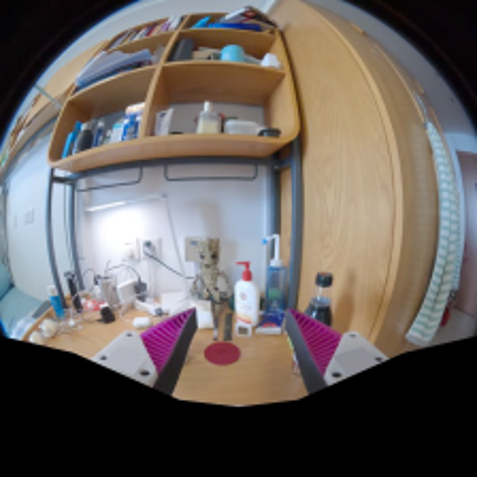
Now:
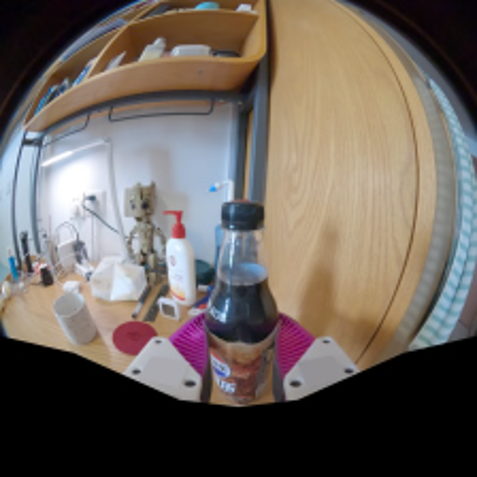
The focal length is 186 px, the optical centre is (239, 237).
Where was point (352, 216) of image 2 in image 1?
[360, 267]
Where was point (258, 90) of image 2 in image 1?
[294, 163]
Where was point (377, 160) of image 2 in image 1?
[374, 241]
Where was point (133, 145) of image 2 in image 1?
[184, 199]
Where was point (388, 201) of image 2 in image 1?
[377, 261]
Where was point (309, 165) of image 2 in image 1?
[336, 233]
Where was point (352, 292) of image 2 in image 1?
[361, 304]
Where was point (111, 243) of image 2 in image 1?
[169, 282]
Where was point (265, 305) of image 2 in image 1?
[330, 312]
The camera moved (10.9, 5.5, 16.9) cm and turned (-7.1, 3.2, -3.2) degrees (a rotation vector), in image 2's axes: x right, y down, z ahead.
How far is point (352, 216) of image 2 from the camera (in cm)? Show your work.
In image 1: (360, 267)
Lens distortion: too large to triangulate
Estimated depth: about 16.5 cm
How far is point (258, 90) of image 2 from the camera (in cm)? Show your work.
In image 1: (294, 163)
Lens distortion: too large to triangulate
Estimated depth: about 31.4 cm
